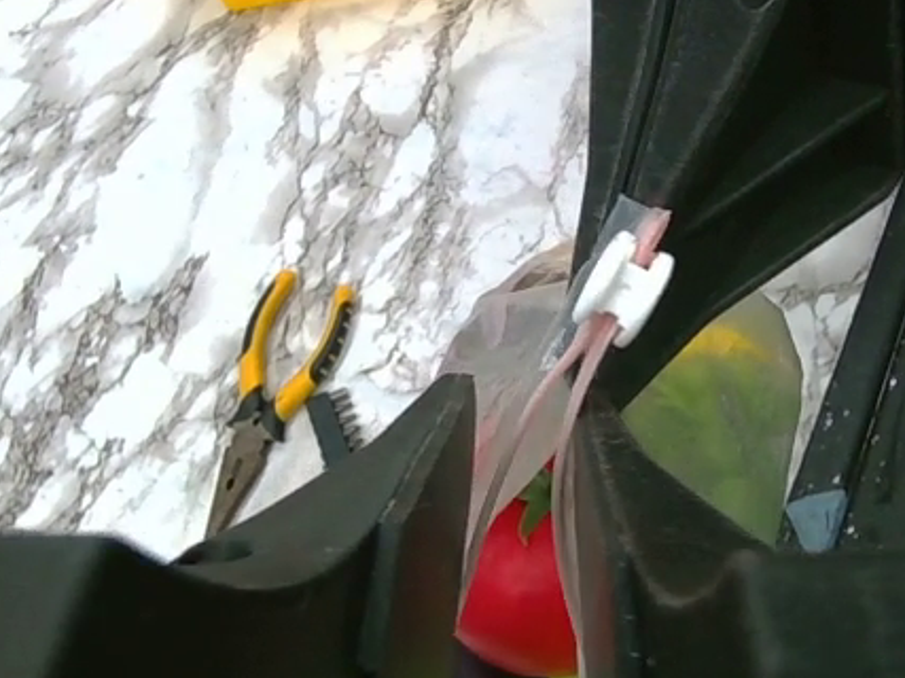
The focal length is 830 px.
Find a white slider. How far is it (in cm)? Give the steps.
Position in the image: (626, 293)
Endpoints: (592, 271), (654, 305)
Size in pixels = √((654 − 592)² + (305 − 271)²) = 71 px
Real size ≈ 1.2 cm
Depth = focal length × real size / size in pixels = 830 × 1.2 / 71 = 14.0 cm
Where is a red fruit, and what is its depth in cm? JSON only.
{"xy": [516, 600], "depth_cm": 22.8}
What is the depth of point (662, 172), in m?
0.141
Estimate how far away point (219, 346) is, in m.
0.492
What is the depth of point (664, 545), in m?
0.078
